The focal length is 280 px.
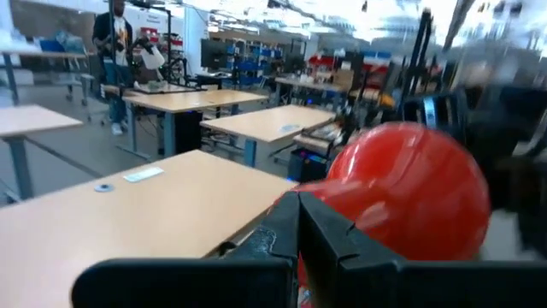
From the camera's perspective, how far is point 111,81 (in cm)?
362.7

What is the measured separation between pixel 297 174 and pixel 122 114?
118.45 inches

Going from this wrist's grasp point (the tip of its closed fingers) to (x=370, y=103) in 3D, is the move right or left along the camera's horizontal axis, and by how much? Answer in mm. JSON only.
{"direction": "right", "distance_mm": 1090}

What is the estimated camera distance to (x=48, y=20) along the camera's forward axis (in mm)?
4859

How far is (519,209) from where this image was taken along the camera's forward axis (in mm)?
228

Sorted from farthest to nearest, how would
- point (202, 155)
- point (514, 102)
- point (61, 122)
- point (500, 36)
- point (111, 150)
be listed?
point (500, 36), point (111, 150), point (61, 122), point (202, 155), point (514, 102)

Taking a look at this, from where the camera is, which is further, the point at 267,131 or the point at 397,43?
the point at 397,43

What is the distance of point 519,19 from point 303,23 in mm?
3542

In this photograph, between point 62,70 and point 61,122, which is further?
point 62,70

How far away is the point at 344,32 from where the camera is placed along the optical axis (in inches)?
215.25

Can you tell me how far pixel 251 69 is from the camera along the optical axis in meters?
5.48

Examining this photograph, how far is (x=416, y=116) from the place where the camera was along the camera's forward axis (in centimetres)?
26.4

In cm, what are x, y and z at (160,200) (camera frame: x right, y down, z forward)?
(-50.0, 19.3, 120.0)

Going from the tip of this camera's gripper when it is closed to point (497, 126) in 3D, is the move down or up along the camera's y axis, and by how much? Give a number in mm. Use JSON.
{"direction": "up", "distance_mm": 48}

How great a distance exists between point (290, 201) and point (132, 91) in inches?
151.83

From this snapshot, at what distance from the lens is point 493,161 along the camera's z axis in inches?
10.31

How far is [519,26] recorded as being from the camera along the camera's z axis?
429.7 cm

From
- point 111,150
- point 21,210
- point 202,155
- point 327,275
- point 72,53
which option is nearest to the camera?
point 327,275

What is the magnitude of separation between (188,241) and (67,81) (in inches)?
238.11

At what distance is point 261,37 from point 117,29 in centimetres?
292.9

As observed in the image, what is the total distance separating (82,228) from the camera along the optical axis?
3.148 ft

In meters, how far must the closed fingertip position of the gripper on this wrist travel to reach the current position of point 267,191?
1.31

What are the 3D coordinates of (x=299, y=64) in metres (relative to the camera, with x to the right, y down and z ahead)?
(0.502, -1.889, 5.708)

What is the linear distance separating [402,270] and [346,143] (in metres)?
2.38

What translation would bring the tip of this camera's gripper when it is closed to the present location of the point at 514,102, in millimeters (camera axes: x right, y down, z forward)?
(217, -70, 150)

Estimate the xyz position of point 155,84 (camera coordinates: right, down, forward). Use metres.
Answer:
(-1.546, -0.925, 3.547)
